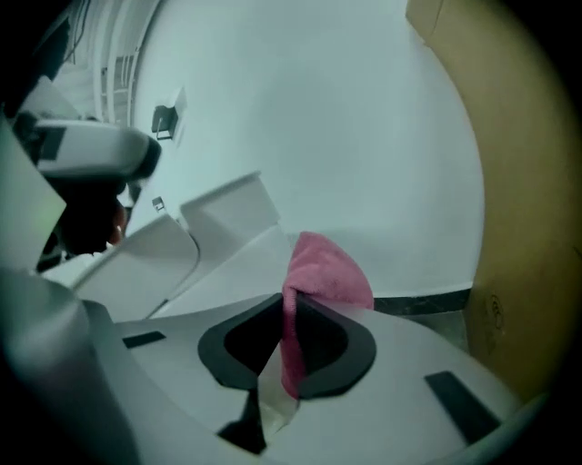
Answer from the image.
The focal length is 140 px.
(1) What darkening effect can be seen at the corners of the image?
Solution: Black vignetting
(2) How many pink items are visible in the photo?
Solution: There is one pink item.
(3) The pink cloth located at (325, 272) — depth? Use centimetres.
Solution: 10.5 cm
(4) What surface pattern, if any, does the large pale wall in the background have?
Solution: None, it is plain
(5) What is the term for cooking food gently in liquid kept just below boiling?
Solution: Simmering
